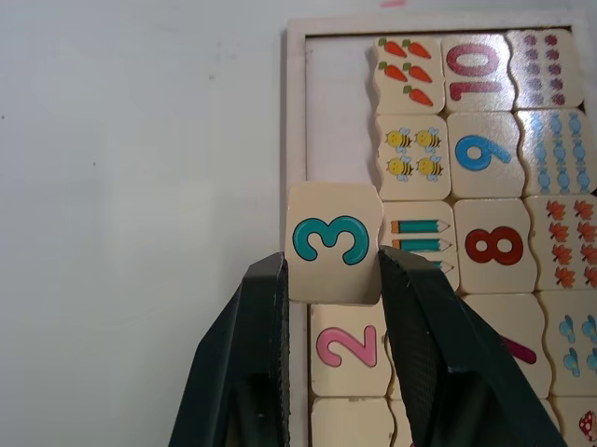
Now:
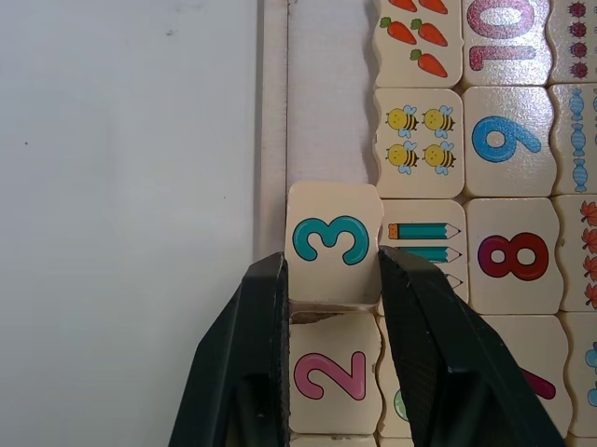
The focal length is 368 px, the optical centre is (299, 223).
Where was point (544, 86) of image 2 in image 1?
[510, 111]
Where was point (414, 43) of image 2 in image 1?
[406, 81]
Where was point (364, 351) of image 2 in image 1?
[374, 325]
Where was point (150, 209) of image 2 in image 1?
[196, 214]
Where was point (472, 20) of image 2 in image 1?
[450, 63]
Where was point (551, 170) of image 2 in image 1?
[520, 177]
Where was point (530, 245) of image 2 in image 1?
[507, 236]
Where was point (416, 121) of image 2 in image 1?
[410, 140]
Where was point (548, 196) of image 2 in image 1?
[519, 197]
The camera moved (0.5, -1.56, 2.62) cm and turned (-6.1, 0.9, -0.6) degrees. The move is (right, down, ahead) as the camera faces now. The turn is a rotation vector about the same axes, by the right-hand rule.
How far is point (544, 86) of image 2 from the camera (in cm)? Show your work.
Match in image 1: (510, 111)
Lens distortion: small
With the camera's turn undone = (510, 111) rotated by (6.1, -0.9, 0.6) degrees = (512, 70)
Parallax in x = 512 - 544 = -32 px
Pixels from centre = 512 - 299 = 213 px
Depth = (focal length * move right - pixels from centre * move ahead) / parallax = (368 * 0.5 - 213 * 2.62) / (-32) = (184 - 558.06) / (-32) = -374.06 / (-32) = 11.7 cm
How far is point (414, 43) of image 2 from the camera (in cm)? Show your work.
Match in image 1: (406, 81)
Lens distortion: small
With the camera's turn undone = (406, 81) rotated by (6.1, -0.9, 0.6) degrees = (407, 36)
Parallax in x = 407 - 414 = -7 px, too small to triangulate
Depth by eye: about 11.8 cm
